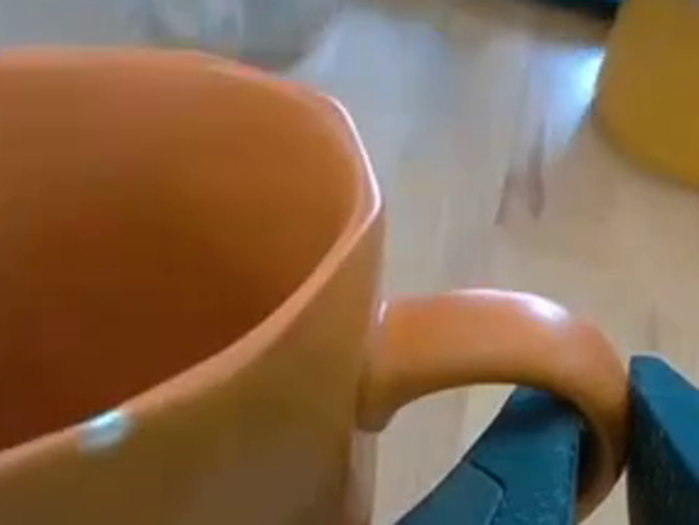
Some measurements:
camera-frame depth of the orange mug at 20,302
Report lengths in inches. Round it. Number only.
5
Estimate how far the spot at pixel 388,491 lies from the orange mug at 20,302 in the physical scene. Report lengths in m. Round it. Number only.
0.14
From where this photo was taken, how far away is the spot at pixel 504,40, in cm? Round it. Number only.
44
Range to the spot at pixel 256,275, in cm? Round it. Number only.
13
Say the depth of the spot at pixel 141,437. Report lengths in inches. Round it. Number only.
3
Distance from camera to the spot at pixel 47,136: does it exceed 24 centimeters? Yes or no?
no
